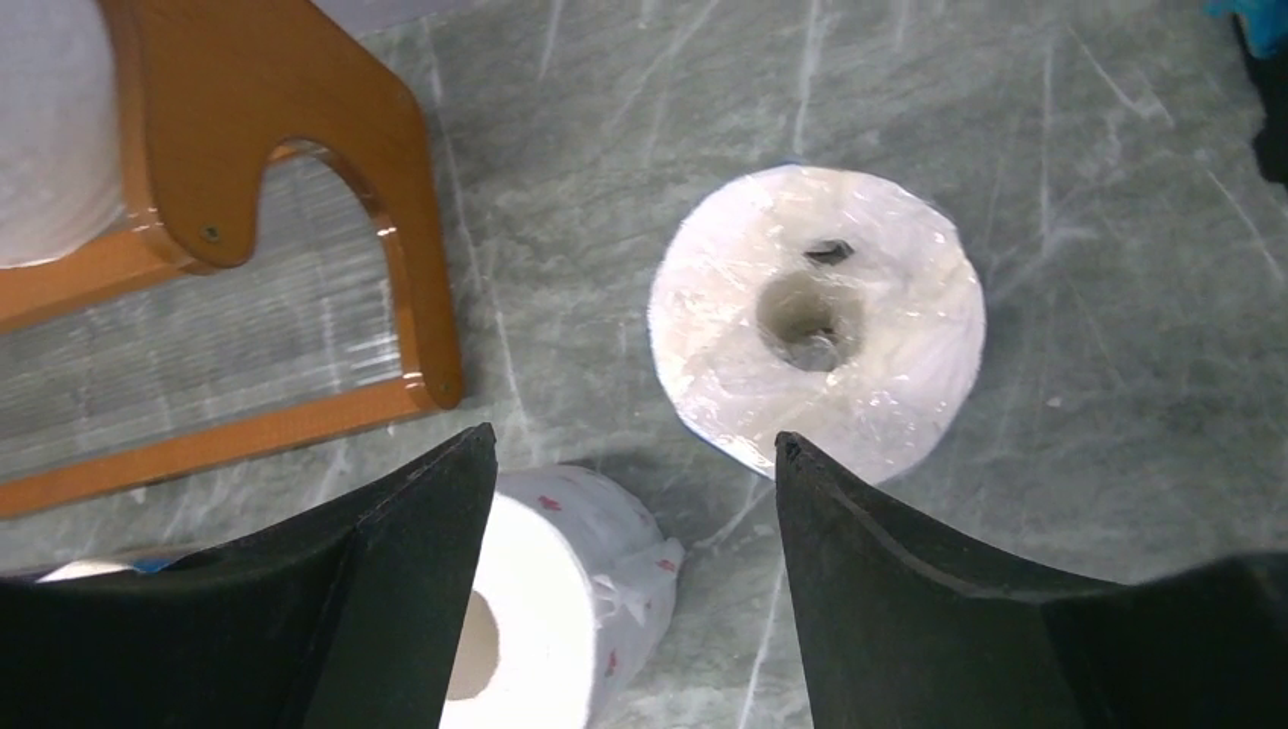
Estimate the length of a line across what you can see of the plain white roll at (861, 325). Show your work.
Real size ≈ 10.9 cm
Endpoints: (648, 313), (985, 333)
Size in pixels = √((985 − 648)² + (333 − 313)²) = 338 px
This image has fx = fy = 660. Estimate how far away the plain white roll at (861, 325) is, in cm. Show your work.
Depth = focal length × real size ÷ size in pixels = 660 × 10.9 ÷ 338 = 21.3 cm
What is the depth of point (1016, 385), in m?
0.294
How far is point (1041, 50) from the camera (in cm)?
31.0
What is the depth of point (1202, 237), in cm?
28.4
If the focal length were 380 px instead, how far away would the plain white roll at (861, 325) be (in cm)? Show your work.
Depth = focal length × real size ÷ size in pixels = 380 × 10.9 ÷ 338 = 12.3 cm
